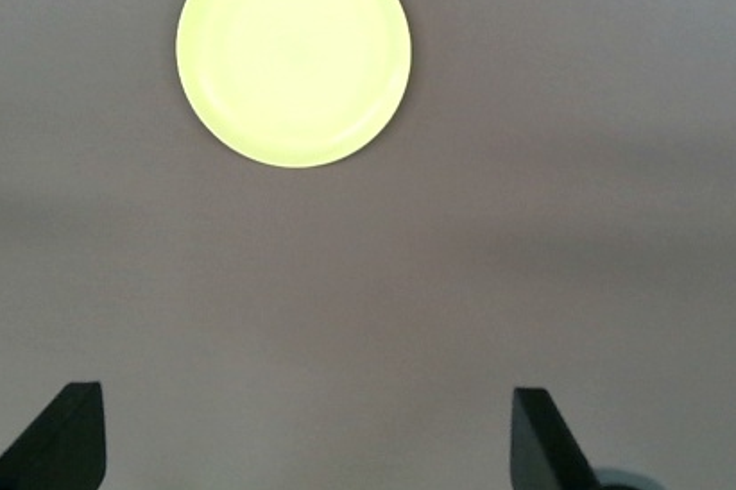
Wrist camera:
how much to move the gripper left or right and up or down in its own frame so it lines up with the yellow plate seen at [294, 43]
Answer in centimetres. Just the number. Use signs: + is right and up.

(-3.9, 10.1)

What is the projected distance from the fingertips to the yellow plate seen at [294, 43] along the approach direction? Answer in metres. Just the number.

0.409

